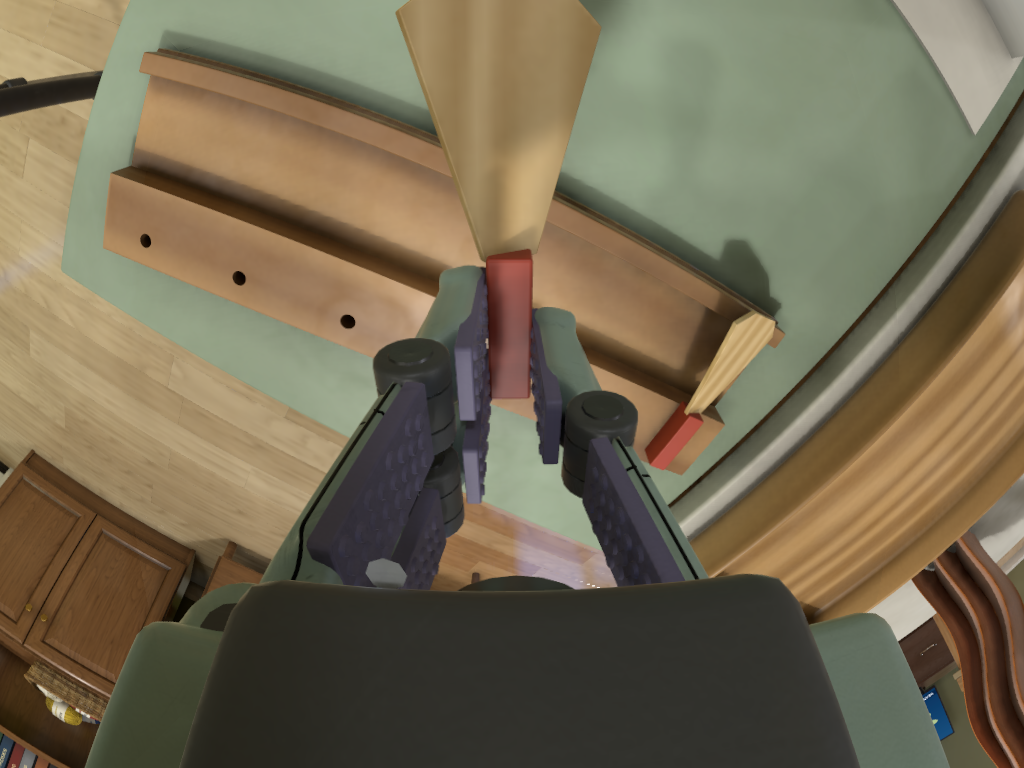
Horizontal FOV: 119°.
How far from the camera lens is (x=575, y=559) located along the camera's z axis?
163.3 cm

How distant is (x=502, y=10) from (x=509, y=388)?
102 mm

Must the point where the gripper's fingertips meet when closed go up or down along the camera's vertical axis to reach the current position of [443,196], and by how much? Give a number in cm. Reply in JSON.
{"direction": "up", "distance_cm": 9.1}

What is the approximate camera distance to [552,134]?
116 mm

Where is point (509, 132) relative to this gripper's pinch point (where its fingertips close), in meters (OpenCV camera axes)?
(0.000, -0.056, -0.023)

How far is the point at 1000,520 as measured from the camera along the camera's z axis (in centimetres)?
43.6

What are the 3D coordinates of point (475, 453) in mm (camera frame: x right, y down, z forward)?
(-8, 16, 109)

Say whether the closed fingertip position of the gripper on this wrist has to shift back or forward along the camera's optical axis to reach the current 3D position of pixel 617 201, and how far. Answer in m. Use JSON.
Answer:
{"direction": "forward", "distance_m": 0.118}

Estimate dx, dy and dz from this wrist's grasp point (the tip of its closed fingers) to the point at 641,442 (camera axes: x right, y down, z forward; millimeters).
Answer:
(84, 43, 175)

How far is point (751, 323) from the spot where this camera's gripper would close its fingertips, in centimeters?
17.3

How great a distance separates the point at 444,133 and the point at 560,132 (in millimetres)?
33

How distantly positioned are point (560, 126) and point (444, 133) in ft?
0.107

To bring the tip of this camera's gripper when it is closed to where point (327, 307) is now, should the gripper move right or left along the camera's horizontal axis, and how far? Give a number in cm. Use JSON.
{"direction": "left", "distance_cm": 9.9}

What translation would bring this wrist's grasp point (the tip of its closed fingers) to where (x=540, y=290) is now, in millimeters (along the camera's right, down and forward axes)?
(16, -47, 138)

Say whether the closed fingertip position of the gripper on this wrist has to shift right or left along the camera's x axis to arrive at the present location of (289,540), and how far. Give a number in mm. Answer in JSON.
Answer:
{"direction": "left", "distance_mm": 29}

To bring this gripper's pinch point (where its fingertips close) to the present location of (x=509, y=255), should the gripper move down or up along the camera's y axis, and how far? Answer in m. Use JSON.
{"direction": "up", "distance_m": 0.028}

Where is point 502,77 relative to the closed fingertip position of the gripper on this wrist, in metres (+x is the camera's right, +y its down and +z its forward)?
(-0.002, -0.067, -0.031)

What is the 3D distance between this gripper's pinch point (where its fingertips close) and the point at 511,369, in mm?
7

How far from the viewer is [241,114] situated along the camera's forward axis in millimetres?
207

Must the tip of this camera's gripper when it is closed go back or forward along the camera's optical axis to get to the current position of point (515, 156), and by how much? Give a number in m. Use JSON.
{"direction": "back", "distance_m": 0.019}
